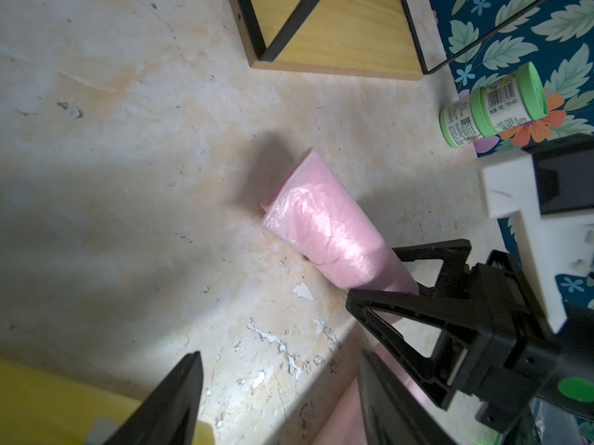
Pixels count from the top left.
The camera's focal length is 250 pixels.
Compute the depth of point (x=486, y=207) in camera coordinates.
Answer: around 0.125 meters
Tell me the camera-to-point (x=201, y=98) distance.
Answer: around 0.170 meters
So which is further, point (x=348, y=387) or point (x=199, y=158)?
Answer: point (x=348, y=387)
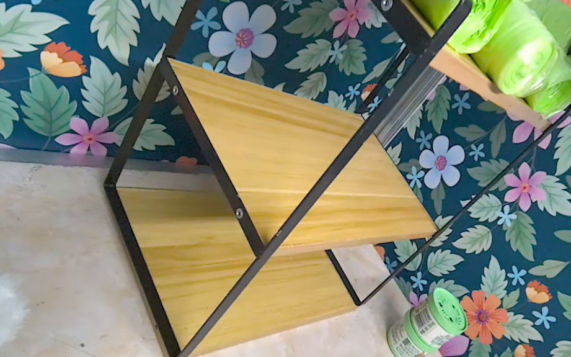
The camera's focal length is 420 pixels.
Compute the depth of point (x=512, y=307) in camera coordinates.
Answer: around 0.634 meters
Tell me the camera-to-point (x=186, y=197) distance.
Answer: around 0.560 meters
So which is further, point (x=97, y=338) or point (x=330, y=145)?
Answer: point (x=330, y=145)
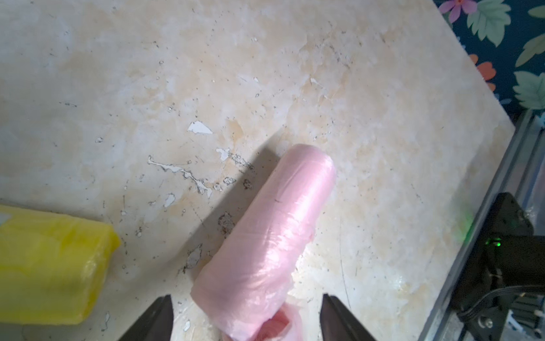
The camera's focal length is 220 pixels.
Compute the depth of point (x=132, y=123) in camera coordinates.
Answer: around 0.168 meters
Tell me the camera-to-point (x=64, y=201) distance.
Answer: around 0.137 meters
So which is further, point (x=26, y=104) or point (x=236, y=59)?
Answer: point (x=236, y=59)
